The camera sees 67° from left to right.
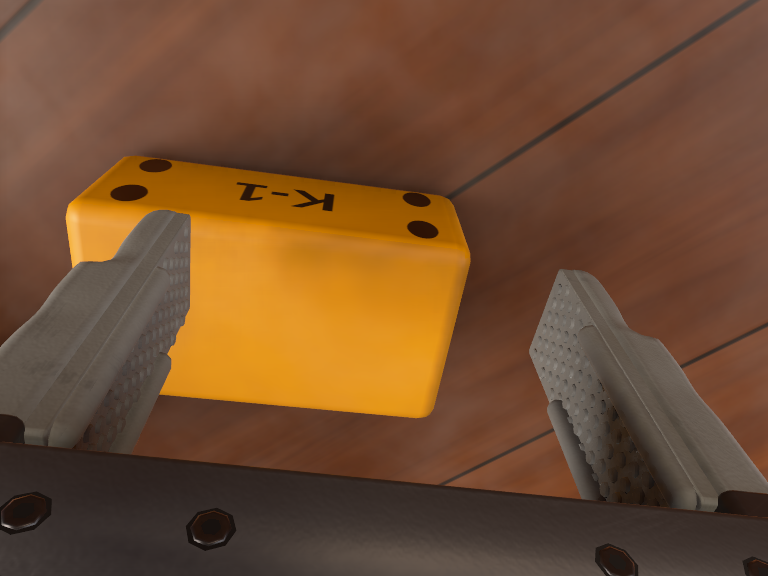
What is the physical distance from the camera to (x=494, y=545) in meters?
0.062

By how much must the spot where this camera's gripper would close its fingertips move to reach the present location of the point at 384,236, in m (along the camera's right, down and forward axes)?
(0.003, -0.015, 0.018)

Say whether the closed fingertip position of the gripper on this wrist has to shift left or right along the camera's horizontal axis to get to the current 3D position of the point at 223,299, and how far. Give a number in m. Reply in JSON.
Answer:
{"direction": "left", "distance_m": 0.046}

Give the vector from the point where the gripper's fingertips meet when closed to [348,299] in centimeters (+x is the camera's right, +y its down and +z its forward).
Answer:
(-0.8, 0.4, 2.4)

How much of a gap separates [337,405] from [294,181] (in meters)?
0.079

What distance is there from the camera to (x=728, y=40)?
190mm

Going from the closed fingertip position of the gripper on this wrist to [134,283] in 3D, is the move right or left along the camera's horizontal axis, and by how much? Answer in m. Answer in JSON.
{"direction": "left", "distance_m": 0.045}

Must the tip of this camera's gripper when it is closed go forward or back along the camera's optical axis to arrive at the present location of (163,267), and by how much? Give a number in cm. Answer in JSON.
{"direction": "back", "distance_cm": 3.1}

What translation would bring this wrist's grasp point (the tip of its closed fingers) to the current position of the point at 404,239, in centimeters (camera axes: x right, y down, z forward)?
(0.9, -1.4, 1.9)

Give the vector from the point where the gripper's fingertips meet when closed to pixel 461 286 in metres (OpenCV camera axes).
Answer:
(0.027, 0.000, 0.025)

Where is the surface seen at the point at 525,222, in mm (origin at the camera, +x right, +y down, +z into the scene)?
(54, -25, 221)

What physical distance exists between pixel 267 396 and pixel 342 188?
0.076m

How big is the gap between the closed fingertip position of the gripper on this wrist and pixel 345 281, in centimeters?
2.2

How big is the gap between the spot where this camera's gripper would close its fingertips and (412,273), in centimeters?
2.3

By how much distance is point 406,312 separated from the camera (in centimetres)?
18.0

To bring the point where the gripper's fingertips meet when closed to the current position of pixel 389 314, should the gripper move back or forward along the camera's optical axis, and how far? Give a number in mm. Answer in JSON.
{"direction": "forward", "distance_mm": 27}

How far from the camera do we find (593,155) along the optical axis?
0.208 meters

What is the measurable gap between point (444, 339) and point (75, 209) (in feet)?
0.381

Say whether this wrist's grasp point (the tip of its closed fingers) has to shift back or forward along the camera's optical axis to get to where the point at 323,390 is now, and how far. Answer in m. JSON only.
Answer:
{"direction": "forward", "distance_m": 0.042}

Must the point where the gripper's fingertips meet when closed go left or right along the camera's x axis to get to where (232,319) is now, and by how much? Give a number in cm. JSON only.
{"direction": "left", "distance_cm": 4.4}
